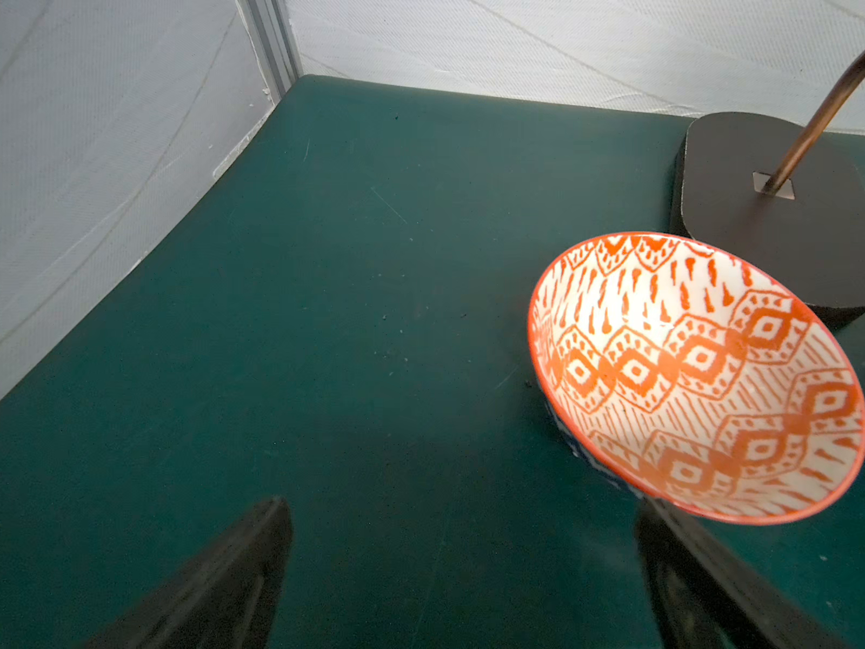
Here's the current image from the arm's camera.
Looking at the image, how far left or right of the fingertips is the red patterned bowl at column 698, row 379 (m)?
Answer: Right by 0.105 m.
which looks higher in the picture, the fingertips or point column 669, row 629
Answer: The fingertips.
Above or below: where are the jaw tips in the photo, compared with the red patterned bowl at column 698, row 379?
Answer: Below.
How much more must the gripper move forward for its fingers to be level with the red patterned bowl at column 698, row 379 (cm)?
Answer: Approx. 7.2 cm.
